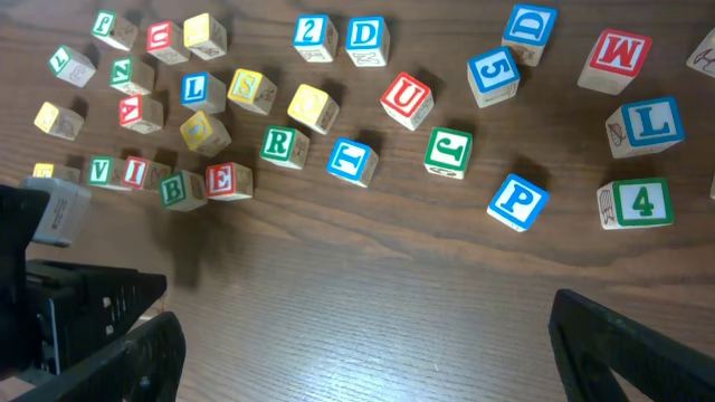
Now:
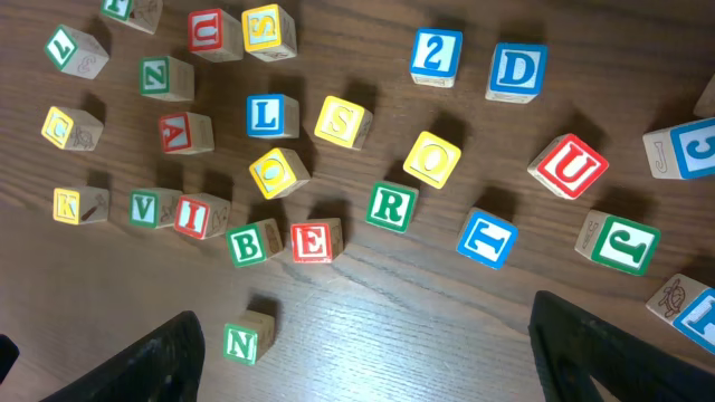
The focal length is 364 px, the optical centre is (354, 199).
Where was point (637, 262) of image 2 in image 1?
[458, 161]
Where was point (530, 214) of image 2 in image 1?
[393, 148]
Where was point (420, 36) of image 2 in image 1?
[300, 20]
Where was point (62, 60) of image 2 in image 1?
[58, 68]
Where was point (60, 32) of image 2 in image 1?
[60, 50]
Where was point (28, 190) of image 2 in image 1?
[18, 178]
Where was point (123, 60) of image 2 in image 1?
[105, 71]
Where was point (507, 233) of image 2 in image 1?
[362, 151]
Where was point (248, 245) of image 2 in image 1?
[174, 188]
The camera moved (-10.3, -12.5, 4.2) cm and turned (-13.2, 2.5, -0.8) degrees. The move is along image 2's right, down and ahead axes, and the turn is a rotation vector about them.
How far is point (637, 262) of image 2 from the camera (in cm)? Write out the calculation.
Same point in image 1: (458, 161)
Lens distortion: small
Corrected for the turn = (458, 161) rotated by (13.2, -2.5, 0.8) degrees = (447, 75)
Parallax in x = 447 - 637 = -190 px
Pixels from centre = 447 - 354 = 93 px
Depth = (focal length · move right - pixels from centre · move ahead) / parallax = (364 · (-10.3) - 93 · 4.2) / (-190) = (-3749.2 - 390.6) / (-190) = -4139.8 / (-190) = 21.8 cm
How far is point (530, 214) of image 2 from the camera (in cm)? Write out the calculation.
Same point in image 1: (393, 148)
Lens distortion: small
Corrected for the turn = (393, 148) rotated by (13.2, -2.5, 0.8) degrees = (380, 59)
Parallax in y = 59 - 214 = -155 px
Pixels from centre = 59 - 199 = -140 px
Depth = (focal length · move down - pixels from centre · move ahead) / parallax = (364 · (-12.5) - (-140) · 4.2) / (-155) = (-4550 - (-588)) / (-155) = -3962 / (-155) = 25.6 cm
